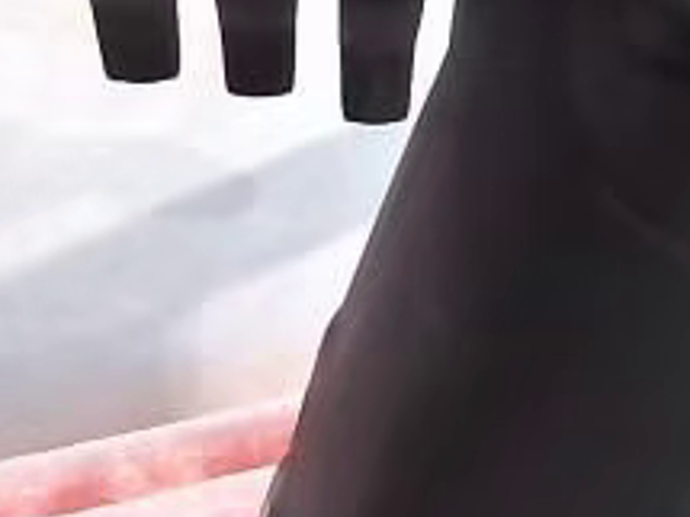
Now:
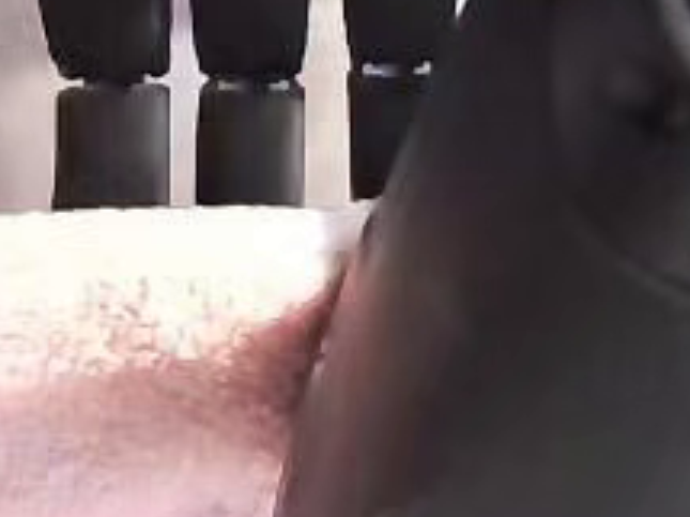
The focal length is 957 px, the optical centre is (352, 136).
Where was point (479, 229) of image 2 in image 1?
on the gripper
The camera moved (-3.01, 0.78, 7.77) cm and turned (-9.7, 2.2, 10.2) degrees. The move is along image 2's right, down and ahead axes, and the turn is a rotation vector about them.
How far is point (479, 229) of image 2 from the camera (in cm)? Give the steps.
Match in image 1: it moves with the camera, so can't triangulate
Depth by eye ≈ 10.8 cm
